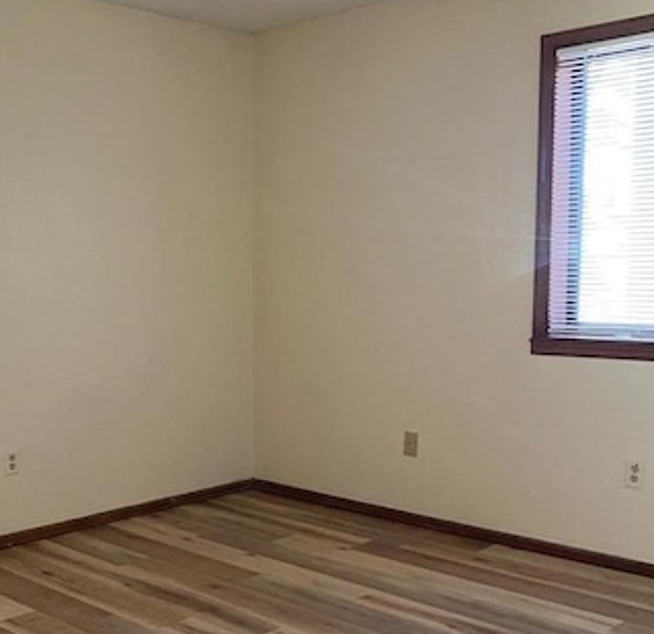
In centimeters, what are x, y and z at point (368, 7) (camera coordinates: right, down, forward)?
(20, -148, 456)

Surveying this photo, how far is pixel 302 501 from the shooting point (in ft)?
16.1

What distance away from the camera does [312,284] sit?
4859mm

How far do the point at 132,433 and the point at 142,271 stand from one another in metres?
0.81

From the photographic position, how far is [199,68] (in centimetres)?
489

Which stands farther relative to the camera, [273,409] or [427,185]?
[273,409]

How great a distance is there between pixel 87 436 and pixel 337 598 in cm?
165

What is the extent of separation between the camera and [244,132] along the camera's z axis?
201 inches

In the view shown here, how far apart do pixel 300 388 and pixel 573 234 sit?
1776 millimetres

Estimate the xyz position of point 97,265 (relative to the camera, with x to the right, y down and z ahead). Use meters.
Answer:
(-1.08, -0.23, 4.48)

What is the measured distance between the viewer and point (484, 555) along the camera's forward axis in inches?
155

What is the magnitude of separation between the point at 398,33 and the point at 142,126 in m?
1.31

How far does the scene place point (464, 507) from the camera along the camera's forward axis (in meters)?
4.22

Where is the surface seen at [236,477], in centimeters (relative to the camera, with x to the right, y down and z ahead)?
(-50, 90, 515)

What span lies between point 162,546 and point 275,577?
695 mm

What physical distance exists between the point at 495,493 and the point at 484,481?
2.9 inches

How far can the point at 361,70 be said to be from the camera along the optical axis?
4598mm

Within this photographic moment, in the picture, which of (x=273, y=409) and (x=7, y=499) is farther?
(x=273, y=409)

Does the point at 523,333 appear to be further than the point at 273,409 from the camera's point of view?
No

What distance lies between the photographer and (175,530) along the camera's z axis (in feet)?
14.4

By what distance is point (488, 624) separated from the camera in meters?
3.14
